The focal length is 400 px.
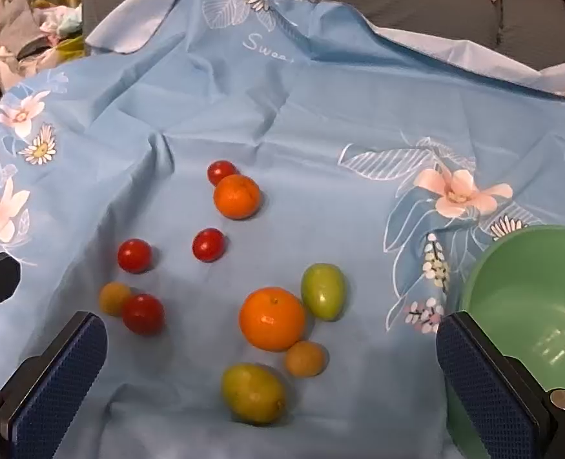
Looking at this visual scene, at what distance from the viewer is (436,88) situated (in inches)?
21.10

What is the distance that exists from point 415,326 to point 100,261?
0.248 meters

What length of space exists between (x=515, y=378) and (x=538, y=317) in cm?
26.2

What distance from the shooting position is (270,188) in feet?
1.271

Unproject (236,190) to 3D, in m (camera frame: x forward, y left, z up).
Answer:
(0.342, 0.040, 0.034)

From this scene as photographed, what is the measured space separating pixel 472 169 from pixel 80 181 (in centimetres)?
42.2

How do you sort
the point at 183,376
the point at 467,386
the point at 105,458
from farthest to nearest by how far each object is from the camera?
the point at 183,376
the point at 105,458
the point at 467,386

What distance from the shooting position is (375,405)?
238 mm

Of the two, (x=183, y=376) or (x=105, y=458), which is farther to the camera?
(x=183, y=376)

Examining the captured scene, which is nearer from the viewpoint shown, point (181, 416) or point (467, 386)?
point (467, 386)

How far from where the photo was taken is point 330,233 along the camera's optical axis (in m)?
0.353

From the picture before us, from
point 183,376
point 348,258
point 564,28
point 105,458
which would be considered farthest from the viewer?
point 564,28

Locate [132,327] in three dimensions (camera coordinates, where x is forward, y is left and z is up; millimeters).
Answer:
(269, 108, -73)

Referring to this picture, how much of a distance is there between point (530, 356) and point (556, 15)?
56.1cm

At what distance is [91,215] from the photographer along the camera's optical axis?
34.2 centimetres

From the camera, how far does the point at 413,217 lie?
0.334 meters

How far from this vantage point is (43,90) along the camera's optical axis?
50.1 cm

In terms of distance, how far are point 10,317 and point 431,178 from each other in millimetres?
397

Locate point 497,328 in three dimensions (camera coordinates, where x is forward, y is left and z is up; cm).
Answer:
(27.6, -17.0, -8.1)

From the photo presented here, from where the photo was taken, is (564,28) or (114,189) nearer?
(114,189)

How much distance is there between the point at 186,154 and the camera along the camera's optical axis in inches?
15.82

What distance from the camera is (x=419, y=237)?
1.050 feet

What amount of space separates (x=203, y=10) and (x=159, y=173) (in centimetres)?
32.7
